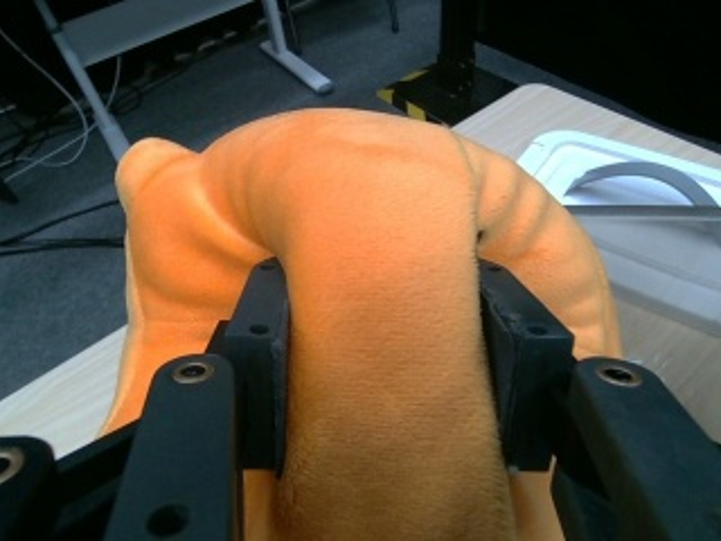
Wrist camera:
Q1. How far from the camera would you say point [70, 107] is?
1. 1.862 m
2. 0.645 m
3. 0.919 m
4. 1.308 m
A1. 1. 1.862 m

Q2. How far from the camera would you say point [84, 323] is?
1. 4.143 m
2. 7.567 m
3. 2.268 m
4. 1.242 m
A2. 4. 1.242 m

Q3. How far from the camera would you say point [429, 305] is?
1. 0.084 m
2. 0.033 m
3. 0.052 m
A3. 1. 0.084 m

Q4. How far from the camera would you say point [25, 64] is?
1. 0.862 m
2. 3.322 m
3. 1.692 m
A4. 3. 1.692 m

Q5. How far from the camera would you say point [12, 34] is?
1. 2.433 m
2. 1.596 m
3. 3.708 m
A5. 2. 1.596 m

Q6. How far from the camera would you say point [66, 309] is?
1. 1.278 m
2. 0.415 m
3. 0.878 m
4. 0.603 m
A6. 1. 1.278 m

